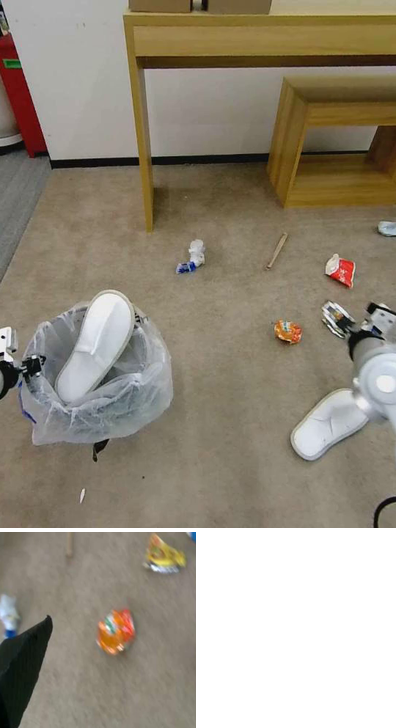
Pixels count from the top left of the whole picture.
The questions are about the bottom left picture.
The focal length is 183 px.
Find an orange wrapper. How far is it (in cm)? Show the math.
Location: (116, 631)
Edge pixels: (98, 632), (134, 632)
Size in pixels = 134 - 98 = 36 px
True size ≈ 9.0 cm
Distance = focal length * true size / size in pixels = 183 * 9.0 / 36 = 45.8 cm
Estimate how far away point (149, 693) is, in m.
0.394
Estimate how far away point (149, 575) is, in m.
0.469
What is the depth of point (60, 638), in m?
0.557
